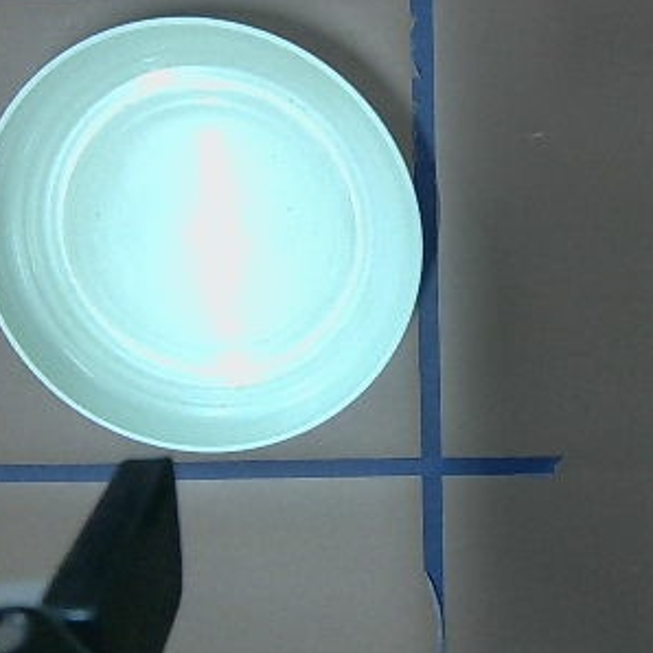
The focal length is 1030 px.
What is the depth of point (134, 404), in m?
0.483
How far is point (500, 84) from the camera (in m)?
0.453
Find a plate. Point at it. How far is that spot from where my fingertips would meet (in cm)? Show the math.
Where the fingertips would meet: pixel (483, 481), depth ≈ 15.9 cm
Plate: pixel (200, 224), depth ≈ 47.0 cm
Ahead = object depth - fingertip depth = 47.0 - 15.9 = 31.1 cm
Right of the fingertips ≈ -10.7 cm
Down from the fingertips ≈ -4.2 cm
Total distance = sqrt(ahead^2 + right^2 + down^2) = sqrt(31.1^2 + (-10.7)^2 + (-4.2)^2) = 33.2 cm
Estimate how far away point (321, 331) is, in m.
0.478
